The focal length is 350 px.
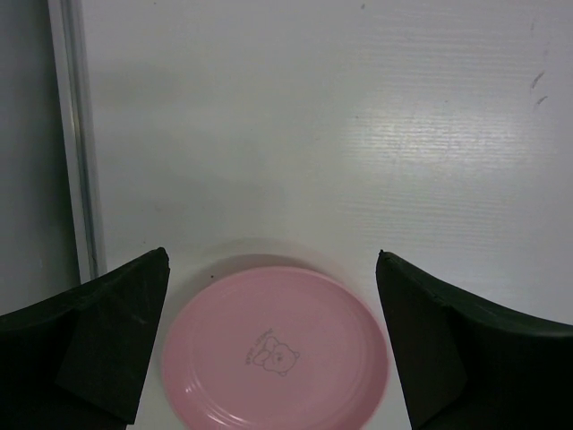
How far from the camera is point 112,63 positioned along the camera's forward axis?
10.32 inches

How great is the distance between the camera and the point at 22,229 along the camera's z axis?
0.31 meters

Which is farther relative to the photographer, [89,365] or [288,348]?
[288,348]

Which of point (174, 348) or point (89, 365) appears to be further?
point (174, 348)

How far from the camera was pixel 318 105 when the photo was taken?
26.9cm

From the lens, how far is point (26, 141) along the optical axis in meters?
0.30

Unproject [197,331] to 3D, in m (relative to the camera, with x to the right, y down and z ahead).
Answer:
(-0.080, 0.100, 0.304)

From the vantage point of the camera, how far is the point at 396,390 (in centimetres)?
33.7

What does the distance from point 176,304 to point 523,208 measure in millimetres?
312

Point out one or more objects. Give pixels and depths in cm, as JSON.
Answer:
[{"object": "metal strip", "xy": [76, 133], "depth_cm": 28.2}]

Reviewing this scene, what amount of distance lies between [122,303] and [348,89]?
0.22m

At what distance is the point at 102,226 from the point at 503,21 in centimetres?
35.6

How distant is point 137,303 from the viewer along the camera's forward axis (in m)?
0.12

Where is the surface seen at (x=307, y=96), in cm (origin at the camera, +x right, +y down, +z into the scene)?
(1.4, -9.1, 26.8)

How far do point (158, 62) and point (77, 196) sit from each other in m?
0.13

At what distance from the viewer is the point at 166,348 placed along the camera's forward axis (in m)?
0.30

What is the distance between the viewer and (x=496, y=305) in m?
0.09

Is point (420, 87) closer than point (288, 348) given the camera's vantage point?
Yes
